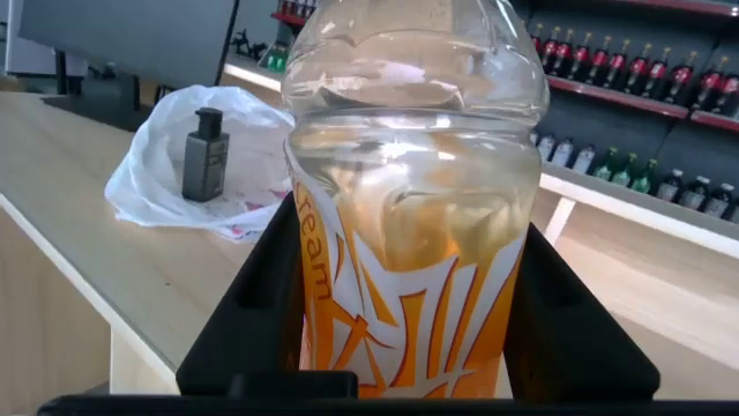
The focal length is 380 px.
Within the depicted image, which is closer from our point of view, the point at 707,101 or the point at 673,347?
the point at 673,347

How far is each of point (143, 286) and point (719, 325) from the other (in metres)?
0.752

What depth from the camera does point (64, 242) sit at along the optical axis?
44.7cm

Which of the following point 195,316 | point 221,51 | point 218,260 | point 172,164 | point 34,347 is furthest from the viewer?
point 34,347

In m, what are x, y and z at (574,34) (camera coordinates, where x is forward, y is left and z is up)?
(1.813, -1.008, 0.845)

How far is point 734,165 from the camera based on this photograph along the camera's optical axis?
1.636m

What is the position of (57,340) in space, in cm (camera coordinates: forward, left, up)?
(114.0, 93.6, -39.9)

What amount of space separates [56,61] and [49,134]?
1.800 feet

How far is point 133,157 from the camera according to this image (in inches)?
21.39

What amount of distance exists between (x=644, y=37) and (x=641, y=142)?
0.475m

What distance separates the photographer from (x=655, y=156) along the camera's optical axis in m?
1.791

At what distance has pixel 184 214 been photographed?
1.706 feet

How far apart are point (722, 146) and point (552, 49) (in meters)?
0.845

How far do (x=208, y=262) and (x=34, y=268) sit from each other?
0.904 metres

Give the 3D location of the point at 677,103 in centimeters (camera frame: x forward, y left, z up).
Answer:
(160.7, -133.7, 45.2)

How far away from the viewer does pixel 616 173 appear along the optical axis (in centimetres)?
177.8

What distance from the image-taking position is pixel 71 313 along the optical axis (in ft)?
3.740

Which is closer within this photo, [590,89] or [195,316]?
[195,316]

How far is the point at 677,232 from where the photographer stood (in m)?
0.428

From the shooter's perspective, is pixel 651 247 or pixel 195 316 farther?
pixel 651 247

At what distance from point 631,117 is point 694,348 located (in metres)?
1.605

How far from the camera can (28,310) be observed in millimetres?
1047

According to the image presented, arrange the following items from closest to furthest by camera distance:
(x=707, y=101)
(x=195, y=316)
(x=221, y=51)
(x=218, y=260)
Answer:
1. (x=195, y=316)
2. (x=218, y=260)
3. (x=221, y=51)
4. (x=707, y=101)
